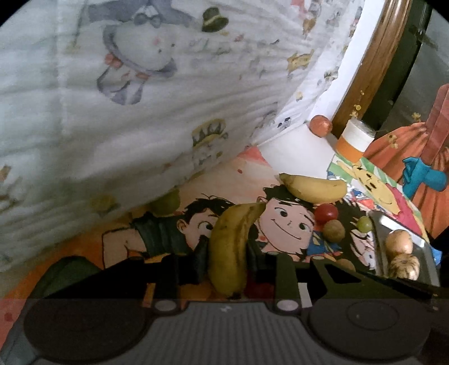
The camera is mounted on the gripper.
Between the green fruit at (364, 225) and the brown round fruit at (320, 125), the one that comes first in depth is the green fruit.
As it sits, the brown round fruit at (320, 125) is 5.1 cm tall.
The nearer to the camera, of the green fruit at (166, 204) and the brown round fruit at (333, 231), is the green fruit.
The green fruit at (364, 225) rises 2.0 cm from the table.
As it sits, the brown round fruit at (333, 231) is 2.4 cm tall.
